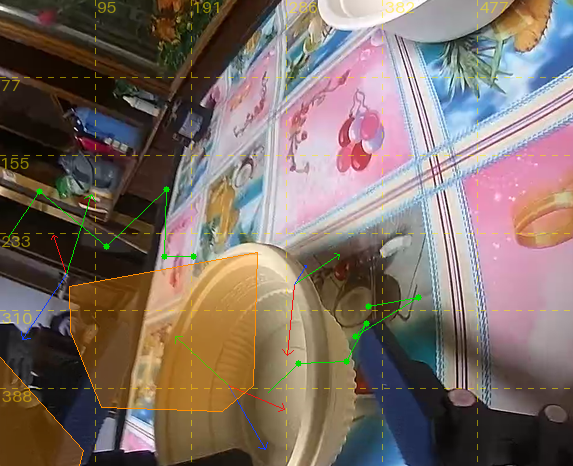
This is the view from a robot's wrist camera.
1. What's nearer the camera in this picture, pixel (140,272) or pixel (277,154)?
pixel (277,154)
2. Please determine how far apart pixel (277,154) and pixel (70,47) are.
138.1 centimeters
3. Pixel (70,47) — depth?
114.3 centimeters
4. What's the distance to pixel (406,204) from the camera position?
16.4 centimeters
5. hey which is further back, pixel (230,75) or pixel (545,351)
pixel (230,75)
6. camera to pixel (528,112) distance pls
11.9 centimeters
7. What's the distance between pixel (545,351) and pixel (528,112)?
9.1 centimeters
